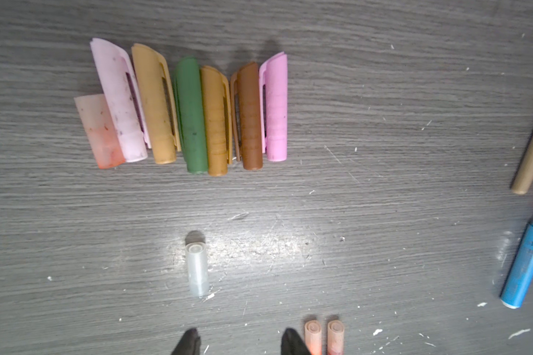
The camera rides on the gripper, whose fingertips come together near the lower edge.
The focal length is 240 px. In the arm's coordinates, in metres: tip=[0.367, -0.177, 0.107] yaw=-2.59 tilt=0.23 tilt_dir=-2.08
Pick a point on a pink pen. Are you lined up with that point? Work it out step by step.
Pink pen: at (274, 68)
Spot straight below the gripper: (210, 232)
Error right in the picture ≈ 0.039 m
Error up in the picture ≈ 0.100 m
Picture right, in the arm's axes = (cos(yaw), sin(yaw)) = (cos(-2.59), sin(-2.59)) = (-0.852, -0.524)
Picture up, in the arm's axes = (-sin(yaw), cos(yaw)) = (0.524, -0.852)
Move = error right * picture right + error up * picture up = 0.039 * (-0.852, -0.524) + 0.100 * (0.524, -0.852) = (0.019, -0.106) m
Target = tip + move = (0.367, -0.177) + (0.019, -0.106) = (0.386, -0.283) m
Length of the move = sqrt(0.019^2 + (-0.106)^2) = 0.108 m
Lined up (within 0.02 m)? 0.108 >= 0.02, so no
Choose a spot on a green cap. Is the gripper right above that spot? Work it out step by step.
Green cap: at (187, 72)
Spot straight below the gripper: (210, 232)
Error right in the picture ≈ -0.010 m
Error up in the picture ≈ 0.098 m
Picture right, in the arm's axes = (cos(yaw), sin(yaw)) = (cos(-2.59), sin(-2.59)) = (-0.852, -0.524)
Picture up, in the arm's axes = (-sin(yaw), cos(yaw)) = (0.524, -0.852)
Move = error right * picture right + error up * picture up = -0.010 * (-0.852, -0.524) + 0.098 * (0.524, -0.852) = (0.060, -0.078) m
Target = tip + move = (0.367, -0.177) + (0.060, -0.078) = (0.427, -0.255) m
Length of the move = sqrt(0.060^2 + (-0.078)^2) = 0.098 m
Lined up (within 0.02 m)? 0.098 >= 0.02, so no
